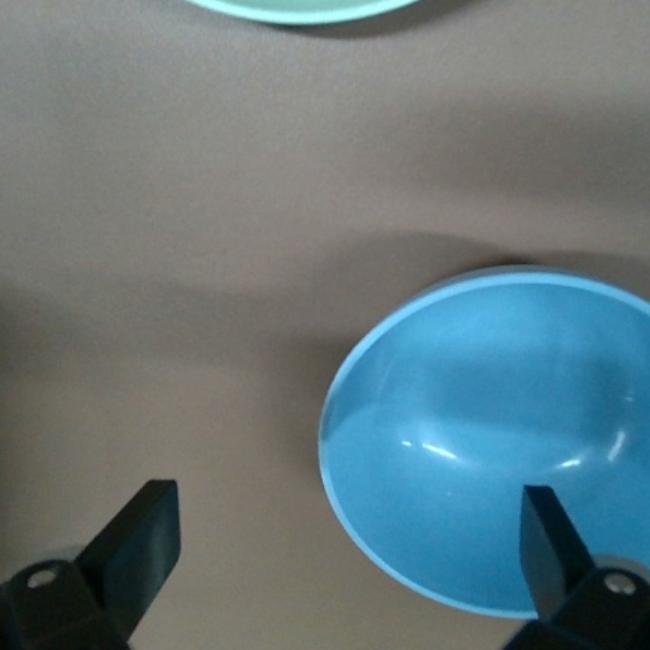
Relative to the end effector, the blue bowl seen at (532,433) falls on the right.
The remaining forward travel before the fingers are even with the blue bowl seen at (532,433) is 8 cm.
